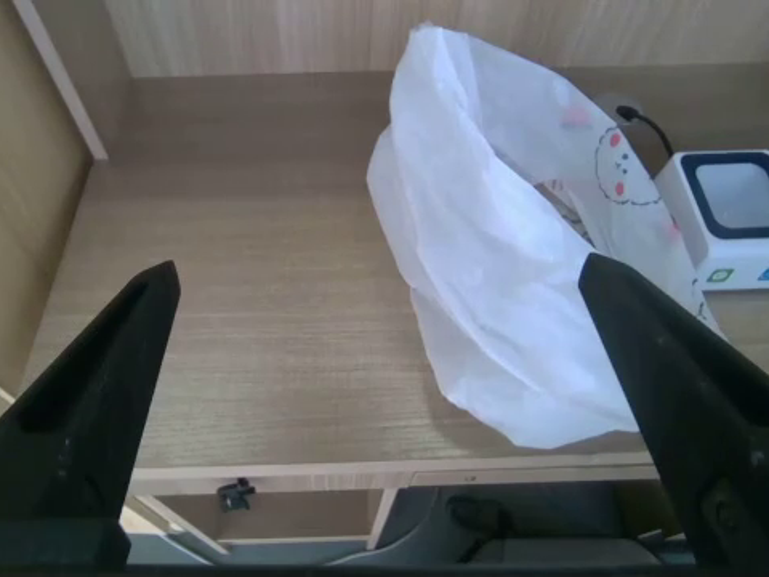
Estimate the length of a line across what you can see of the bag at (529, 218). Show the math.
True size ≈ 31.0 cm
Edges: (464, 35), (606, 433)
Size in pixels = √((606 - 464)² + (433 - 35)²) = 423 px
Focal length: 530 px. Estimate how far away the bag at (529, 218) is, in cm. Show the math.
Depth = focal length × true size / size in pixels = 530 × 31.0 / 423 = 38.8 cm
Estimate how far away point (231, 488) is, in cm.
42.4
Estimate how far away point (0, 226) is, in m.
0.44
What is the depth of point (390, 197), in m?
0.45
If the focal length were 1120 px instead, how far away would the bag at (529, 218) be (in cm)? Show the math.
Depth = focal length × true size / size in pixels = 1120 × 31.0 / 423 = 82.1 cm
